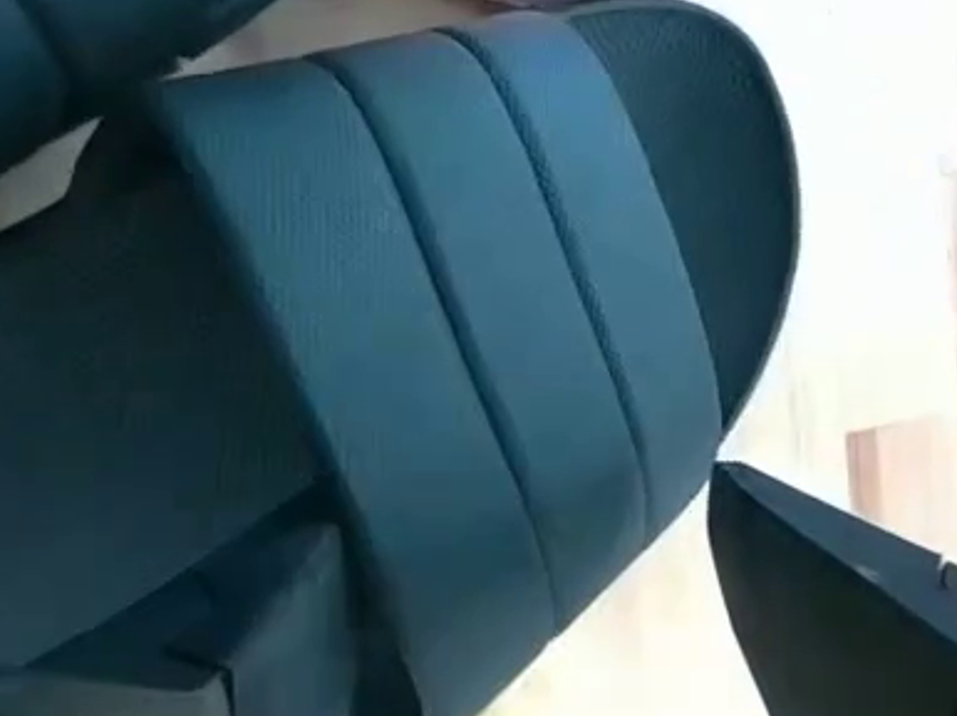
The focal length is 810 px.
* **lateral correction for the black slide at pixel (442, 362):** Left
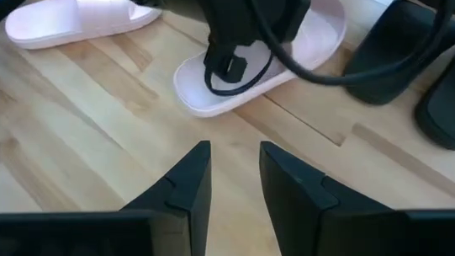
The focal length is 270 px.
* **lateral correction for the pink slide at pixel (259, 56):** Right
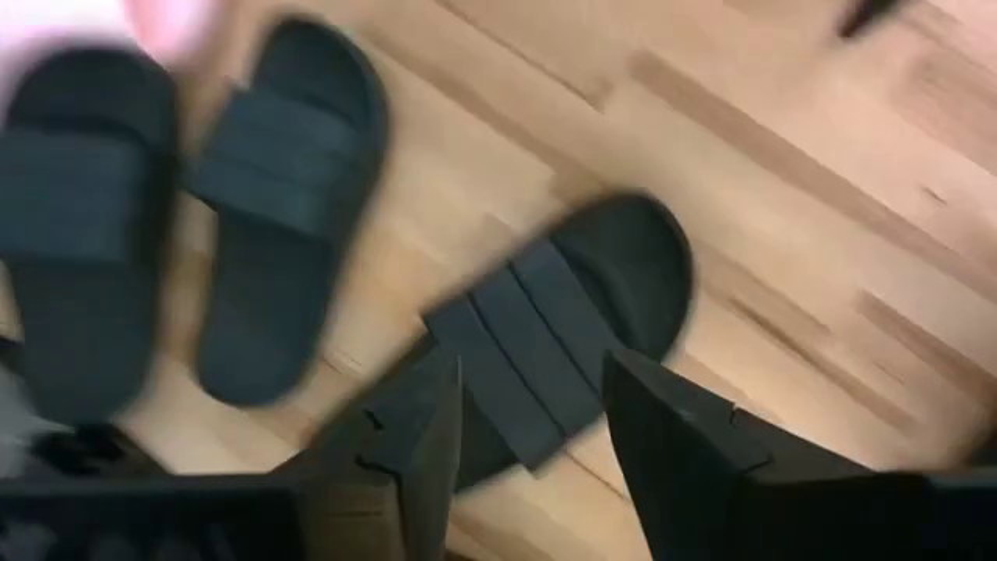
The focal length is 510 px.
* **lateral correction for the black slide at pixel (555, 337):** Right
